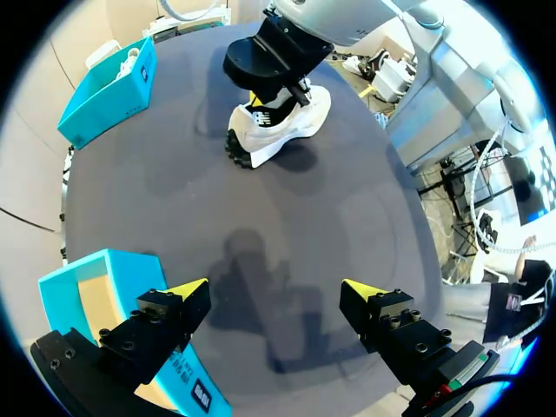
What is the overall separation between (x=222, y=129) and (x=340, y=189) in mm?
288

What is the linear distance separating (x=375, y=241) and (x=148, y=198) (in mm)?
481

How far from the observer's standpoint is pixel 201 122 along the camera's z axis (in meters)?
0.366

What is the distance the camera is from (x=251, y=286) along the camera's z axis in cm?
29.5

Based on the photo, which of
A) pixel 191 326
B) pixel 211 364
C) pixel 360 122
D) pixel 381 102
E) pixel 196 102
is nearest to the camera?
pixel 191 326

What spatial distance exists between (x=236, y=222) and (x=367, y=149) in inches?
14.39

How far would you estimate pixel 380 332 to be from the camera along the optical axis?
58mm

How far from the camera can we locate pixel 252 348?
263mm

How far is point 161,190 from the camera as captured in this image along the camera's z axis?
31.3cm

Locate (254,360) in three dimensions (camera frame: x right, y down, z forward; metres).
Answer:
(-0.041, 0.271, 0.256)

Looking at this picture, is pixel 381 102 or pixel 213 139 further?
pixel 381 102

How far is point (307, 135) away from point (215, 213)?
25.5cm

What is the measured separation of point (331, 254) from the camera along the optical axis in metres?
0.329

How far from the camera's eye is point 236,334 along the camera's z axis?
0.877ft

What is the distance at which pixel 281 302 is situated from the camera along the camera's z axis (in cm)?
29.4

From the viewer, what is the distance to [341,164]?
0.384 metres

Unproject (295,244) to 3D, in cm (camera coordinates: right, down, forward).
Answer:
(3.5, 5.7, 32.4)

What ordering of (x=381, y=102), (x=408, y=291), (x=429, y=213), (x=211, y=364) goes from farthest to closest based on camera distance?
(x=381, y=102)
(x=429, y=213)
(x=408, y=291)
(x=211, y=364)

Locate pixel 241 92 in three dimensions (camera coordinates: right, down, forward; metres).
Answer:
(-0.092, -0.320, 0.407)

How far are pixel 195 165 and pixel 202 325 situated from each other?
1.001 feet

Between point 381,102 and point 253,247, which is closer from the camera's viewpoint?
point 253,247

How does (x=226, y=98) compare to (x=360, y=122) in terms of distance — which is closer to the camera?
(x=226, y=98)

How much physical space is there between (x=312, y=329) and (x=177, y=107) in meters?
0.595
